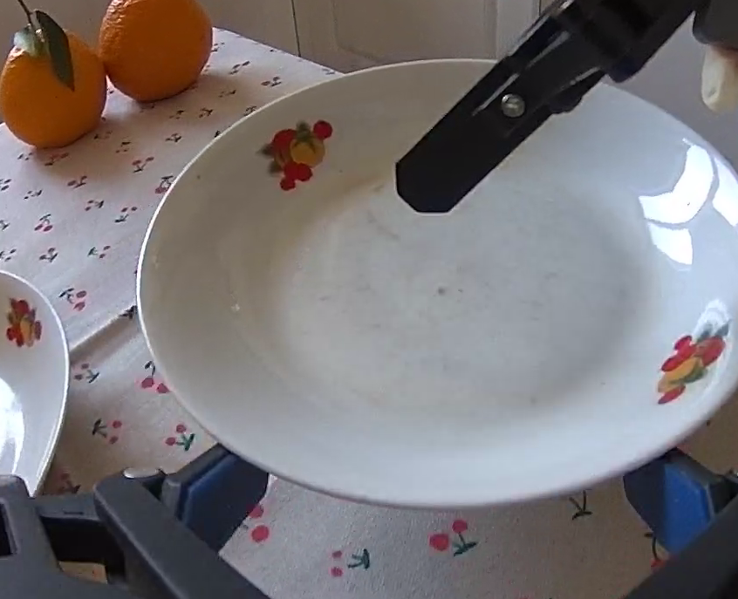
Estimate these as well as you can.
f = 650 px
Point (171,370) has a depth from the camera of 141 mm.
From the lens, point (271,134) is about 213 mm away.
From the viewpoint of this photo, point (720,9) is 148 mm away.
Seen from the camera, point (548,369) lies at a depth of 165 mm.
